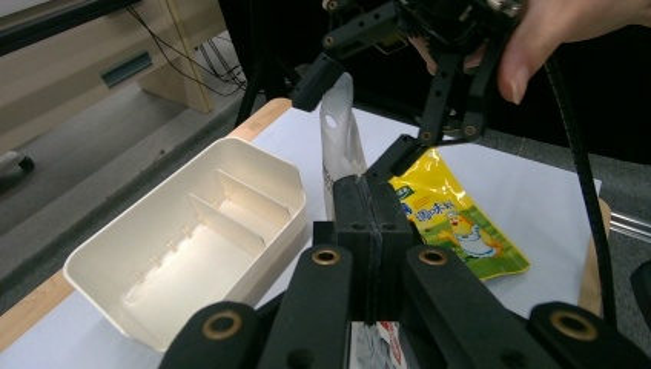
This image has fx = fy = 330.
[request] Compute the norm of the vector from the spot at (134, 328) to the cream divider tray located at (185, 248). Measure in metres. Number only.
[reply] 0.124
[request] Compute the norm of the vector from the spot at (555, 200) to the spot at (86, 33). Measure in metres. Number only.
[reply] 1.447
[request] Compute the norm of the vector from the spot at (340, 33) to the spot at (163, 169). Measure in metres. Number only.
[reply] 1.417
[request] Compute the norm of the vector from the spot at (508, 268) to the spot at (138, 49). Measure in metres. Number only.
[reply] 1.474
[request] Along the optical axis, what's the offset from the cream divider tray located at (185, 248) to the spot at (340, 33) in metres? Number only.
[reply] -0.217
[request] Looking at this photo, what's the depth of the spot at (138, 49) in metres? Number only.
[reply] 1.309
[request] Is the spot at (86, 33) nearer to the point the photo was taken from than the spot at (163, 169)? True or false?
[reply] true
